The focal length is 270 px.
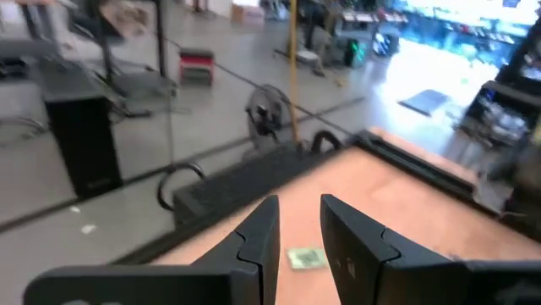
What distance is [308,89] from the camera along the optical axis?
372.8 centimetres

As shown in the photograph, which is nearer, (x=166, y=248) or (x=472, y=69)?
(x=166, y=248)

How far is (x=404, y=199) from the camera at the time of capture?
0.562 m

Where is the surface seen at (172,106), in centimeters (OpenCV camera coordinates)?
(-99.8, -48.3, 270.7)

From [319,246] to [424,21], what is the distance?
5726 mm

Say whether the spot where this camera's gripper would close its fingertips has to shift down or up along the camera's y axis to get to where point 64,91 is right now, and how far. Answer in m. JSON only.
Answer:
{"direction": "up", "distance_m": 0.333}

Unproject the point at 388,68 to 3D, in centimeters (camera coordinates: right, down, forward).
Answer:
(226.2, -169.5, 531.7)

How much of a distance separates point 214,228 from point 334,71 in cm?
470.2

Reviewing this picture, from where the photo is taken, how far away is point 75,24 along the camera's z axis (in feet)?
8.297

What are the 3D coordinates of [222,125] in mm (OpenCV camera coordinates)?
(-463, -272, 2544)

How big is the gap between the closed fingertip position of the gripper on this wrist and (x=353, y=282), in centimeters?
4.1

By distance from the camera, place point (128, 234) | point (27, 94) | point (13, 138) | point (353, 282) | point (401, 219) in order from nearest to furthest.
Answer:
point (353, 282) < point (401, 219) < point (128, 234) < point (13, 138) < point (27, 94)

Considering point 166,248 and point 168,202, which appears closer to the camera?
point 166,248

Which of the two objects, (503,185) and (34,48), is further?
(34,48)

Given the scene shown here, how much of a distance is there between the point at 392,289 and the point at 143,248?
0.366 metres

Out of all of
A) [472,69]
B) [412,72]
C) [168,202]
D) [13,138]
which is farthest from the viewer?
[412,72]

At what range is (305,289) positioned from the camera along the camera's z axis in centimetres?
36.2

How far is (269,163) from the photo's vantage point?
107.4 centimetres

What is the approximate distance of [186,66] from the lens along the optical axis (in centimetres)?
319.8

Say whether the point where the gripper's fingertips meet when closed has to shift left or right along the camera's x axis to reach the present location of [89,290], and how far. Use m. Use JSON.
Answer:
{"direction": "left", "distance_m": 0.034}

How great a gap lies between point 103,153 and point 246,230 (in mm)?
1729

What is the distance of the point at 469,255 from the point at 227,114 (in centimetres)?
247.8

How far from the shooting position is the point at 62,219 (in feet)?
4.654

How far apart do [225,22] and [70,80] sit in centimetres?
531.9

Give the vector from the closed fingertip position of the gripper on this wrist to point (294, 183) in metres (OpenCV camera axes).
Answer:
(0.034, 0.037, 0.439)

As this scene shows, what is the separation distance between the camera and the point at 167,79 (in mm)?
2972

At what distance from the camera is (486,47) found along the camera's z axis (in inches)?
176.31
